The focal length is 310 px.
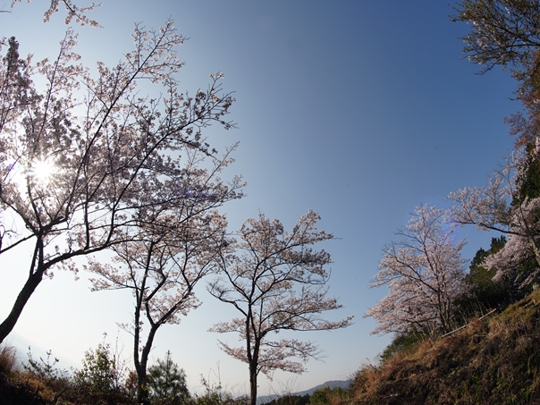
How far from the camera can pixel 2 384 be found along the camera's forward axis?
14.6 ft

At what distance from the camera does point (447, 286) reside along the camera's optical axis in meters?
19.2

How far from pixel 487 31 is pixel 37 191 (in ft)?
37.1

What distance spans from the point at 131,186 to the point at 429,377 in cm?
805

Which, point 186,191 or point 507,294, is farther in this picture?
point 507,294

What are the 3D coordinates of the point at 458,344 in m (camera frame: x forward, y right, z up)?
(6.05, 3.62, -2.74)

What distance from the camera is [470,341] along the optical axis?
5.88 meters

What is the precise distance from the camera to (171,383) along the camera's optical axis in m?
7.58

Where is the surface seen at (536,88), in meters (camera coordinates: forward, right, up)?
(9.60, 8.12, 3.49)

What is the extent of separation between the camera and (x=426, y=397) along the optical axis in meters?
5.33

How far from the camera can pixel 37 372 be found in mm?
6334

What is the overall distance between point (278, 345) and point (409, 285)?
996 centimetres

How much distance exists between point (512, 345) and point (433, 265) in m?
14.9

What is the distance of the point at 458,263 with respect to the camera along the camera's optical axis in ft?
70.0

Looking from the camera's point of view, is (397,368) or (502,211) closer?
(397,368)

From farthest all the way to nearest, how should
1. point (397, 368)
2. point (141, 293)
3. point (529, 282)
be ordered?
point (529, 282), point (141, 293), point (397, 368)

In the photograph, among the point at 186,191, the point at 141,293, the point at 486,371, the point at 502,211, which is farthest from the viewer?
the point at 502,211

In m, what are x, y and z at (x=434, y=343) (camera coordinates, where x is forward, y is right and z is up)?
(7.02, 3.69, -3.16)

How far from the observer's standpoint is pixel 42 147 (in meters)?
7.31

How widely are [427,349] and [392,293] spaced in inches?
582

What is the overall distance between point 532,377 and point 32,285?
8.28 meters

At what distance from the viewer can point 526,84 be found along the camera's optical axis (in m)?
8.98

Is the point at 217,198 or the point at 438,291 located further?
the point at 438,291
